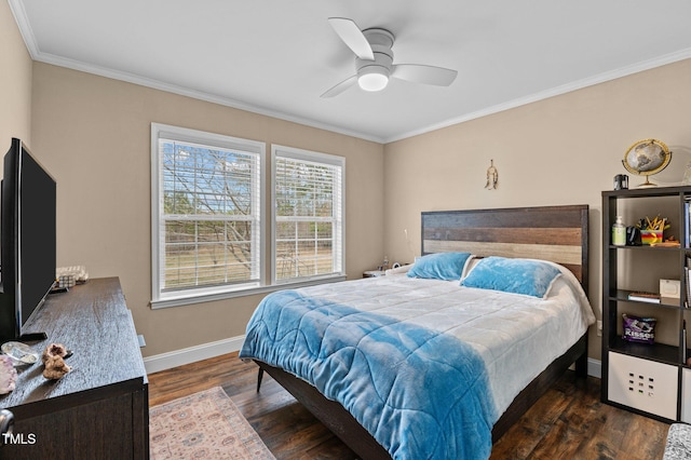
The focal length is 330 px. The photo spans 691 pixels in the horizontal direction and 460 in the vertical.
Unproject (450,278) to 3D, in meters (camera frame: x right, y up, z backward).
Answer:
(1.07, -0.49, -3.36)

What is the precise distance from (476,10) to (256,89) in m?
1.99

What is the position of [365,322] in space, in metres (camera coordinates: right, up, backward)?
(0.12, -0.53, -1.91)

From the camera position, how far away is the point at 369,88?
2330 mm

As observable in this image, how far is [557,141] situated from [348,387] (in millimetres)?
2981

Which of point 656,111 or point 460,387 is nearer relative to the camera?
point 460,387

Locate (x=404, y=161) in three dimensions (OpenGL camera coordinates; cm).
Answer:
(83, 97, -464)

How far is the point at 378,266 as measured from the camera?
4855mm

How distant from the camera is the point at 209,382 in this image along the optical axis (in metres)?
2.78

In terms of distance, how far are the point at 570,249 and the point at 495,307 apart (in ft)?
4.07

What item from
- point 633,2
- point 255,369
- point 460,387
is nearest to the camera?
point 460,387

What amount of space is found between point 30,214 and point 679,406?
372 cm

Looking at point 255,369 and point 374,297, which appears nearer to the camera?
point 374,297

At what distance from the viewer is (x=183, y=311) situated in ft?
10.4

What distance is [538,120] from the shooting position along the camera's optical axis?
10.7 feet

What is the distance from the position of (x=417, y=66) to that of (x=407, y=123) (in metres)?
2.01

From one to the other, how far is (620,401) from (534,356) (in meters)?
1.12

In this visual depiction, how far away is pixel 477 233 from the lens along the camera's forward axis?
3654 mm

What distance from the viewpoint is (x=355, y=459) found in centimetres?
189

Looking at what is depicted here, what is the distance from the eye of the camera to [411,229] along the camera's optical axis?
4.54 m

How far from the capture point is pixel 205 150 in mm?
3311

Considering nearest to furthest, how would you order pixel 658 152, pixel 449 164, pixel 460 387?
pixel 460 387 < pixel 658 152 < pixel 449 164

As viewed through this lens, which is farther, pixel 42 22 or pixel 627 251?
pixel 627 251
